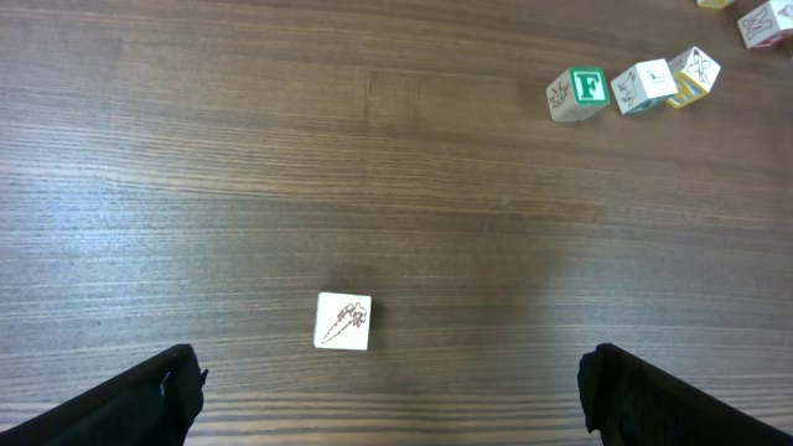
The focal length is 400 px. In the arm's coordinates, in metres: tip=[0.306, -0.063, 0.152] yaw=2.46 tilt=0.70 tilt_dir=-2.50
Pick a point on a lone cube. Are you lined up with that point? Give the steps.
Lone cube: at (343, 321)
Where the gripper would land, going straight down: (346, 334)
Gap right in the picture ~ -0.001 m
Gap up in the picture ~ 0.007 m
Picture right, in the arm's axes = (cos(yaw), sin(yaw)) = (cos(2.46), sin(2.46)) = (-0.777, 0.630)
Picture up, in the arm's axes = (-sin(yaw), cos(yaw)) = (-0.630, -0.777)
Move = gap right * picture right + gap up * picture up = -0.001 * (-0.777, 0.630) + 0.007 * (-0.630, -0.777) = (-0.004, -0.006) m
Goal = tip + move = (0.306, -0.063) + (-0.004, -0.006) = (0.302, -0.069) m
Distance to move = sqrt((-0.004)**2 + (-0.006)**2) = 0.007 m
Lined up (within 0.02 m)? 0.007 < 0.02, so yes
